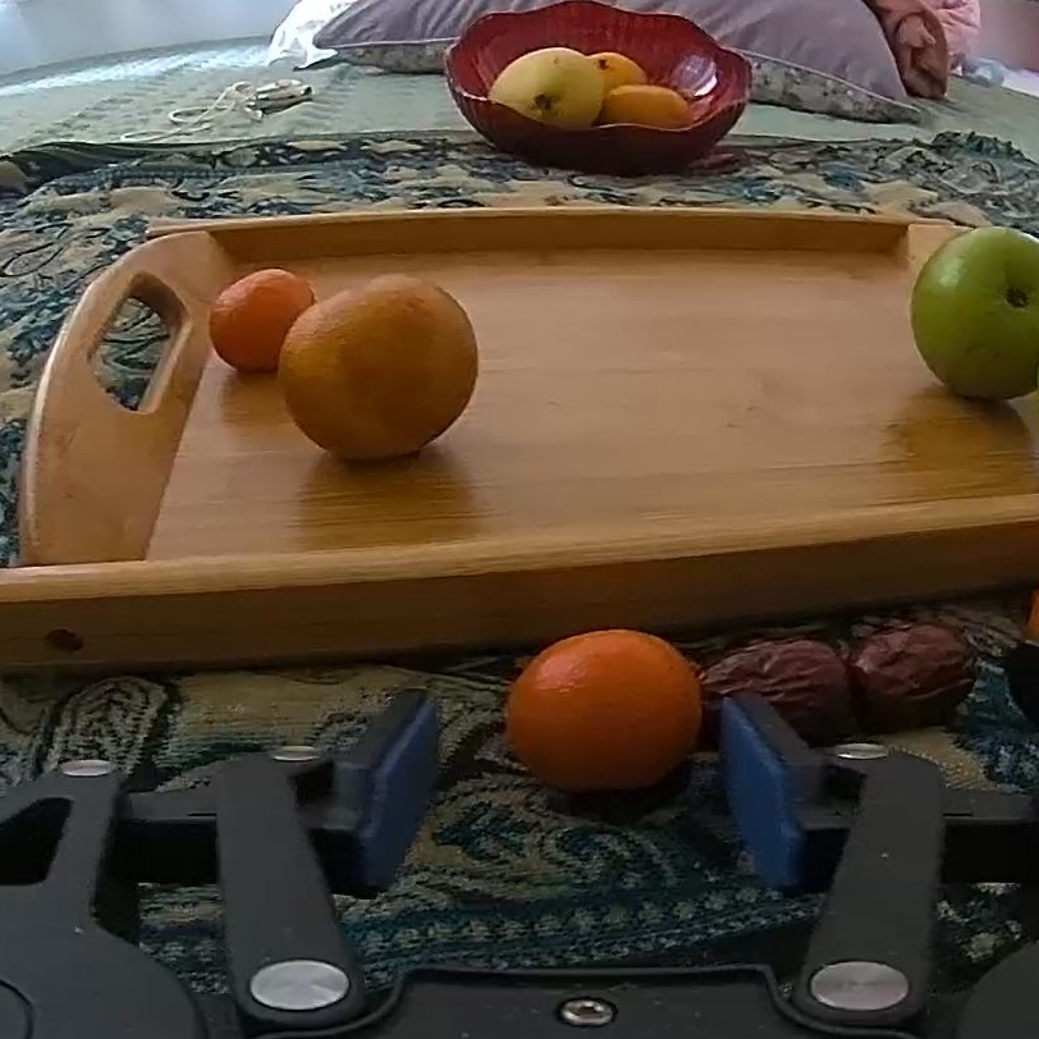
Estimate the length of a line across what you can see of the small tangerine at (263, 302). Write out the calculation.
Physical span ≈ 3.4 cm
Opposite edges: (230, 365), (282, 269)
Span in pixels = sqrt((282 - 230)^2 + (365 - 269)^2) = 109 px
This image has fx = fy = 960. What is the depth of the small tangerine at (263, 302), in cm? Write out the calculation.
Distance from the camera = focal length * physical span / span in pixels = 960 * 3.4 / 109 = 29.9 cm
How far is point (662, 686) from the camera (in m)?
0.161
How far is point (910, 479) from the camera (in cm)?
25.9
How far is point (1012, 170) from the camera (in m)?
0.682
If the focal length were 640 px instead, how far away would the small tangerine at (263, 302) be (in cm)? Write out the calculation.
Distance from the camera = focal length * physical span / span in pixels = 640 * 3.4 / 109 = 20.0 cm
